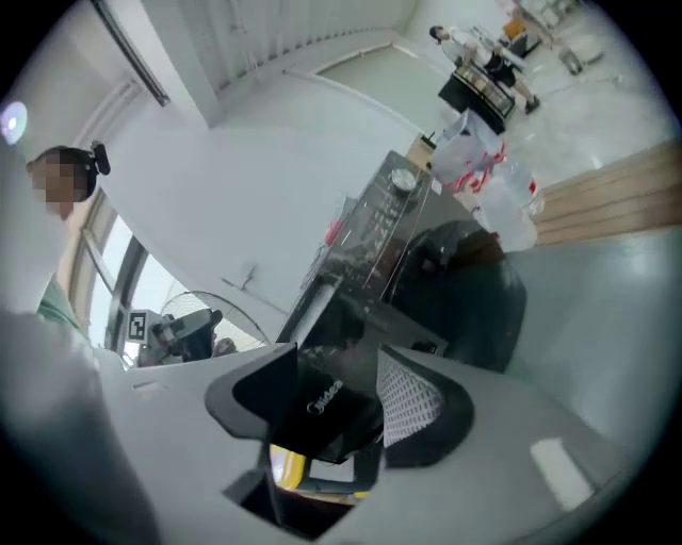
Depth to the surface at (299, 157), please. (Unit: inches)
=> 41.6 in
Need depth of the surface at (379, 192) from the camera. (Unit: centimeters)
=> 31.1 cm
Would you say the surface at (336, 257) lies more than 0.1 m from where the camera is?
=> yes
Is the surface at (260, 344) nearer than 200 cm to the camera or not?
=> yes
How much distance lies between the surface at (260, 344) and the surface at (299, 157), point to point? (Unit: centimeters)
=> 136.6 cm
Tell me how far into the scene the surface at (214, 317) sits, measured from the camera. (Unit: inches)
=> 8.9 in
